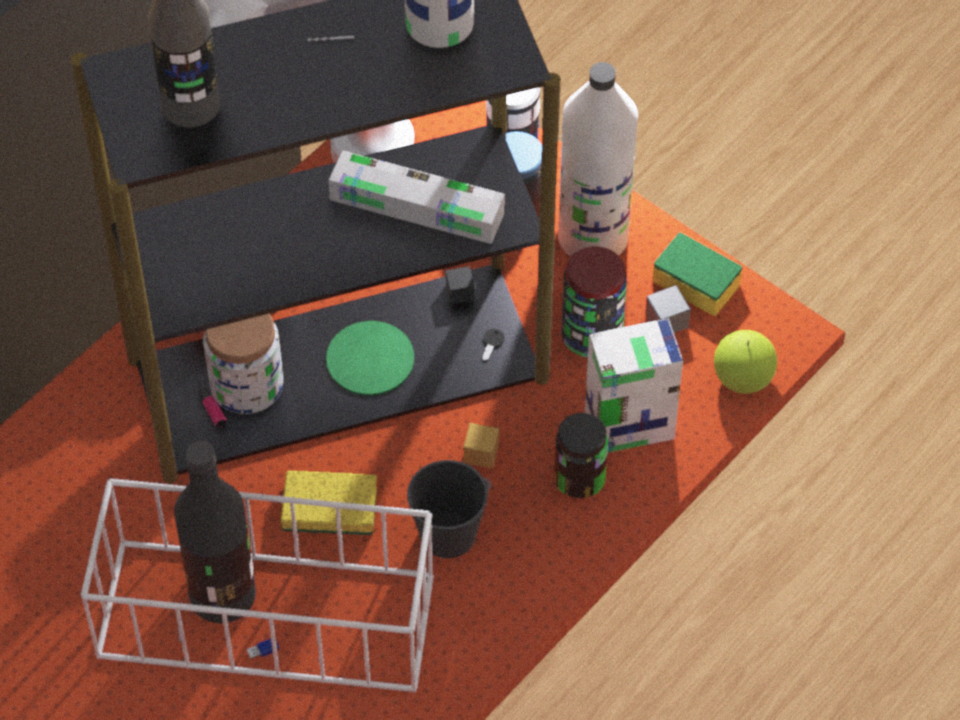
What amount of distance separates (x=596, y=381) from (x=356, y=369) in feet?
1.027

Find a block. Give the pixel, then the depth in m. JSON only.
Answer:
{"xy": [668, 308], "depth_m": 3.280}

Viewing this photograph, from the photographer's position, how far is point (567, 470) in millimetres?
3128

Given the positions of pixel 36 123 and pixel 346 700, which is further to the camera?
pixel 36 123

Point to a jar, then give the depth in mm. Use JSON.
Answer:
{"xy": [580, 455], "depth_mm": 3097}

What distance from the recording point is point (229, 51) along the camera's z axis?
283.2 cm

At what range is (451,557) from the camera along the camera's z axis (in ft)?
10.269

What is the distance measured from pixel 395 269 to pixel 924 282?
1576 mm

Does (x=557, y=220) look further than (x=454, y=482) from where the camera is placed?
Yes

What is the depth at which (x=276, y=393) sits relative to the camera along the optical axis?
10.587 feet

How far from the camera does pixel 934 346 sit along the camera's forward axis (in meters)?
4.300

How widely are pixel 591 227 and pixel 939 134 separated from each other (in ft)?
4.592

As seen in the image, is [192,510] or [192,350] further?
[192,350]

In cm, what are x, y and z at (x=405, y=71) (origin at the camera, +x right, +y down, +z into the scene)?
(-7.7, -29.7, 281.7)

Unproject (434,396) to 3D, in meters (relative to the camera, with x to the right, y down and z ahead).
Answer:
(-0.054, 0.043, 3.246)

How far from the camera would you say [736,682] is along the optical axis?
397.0 centimetres

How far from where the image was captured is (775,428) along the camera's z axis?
421.4 centimetres

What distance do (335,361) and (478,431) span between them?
20.6 cm

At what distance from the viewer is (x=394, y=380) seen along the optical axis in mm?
3254
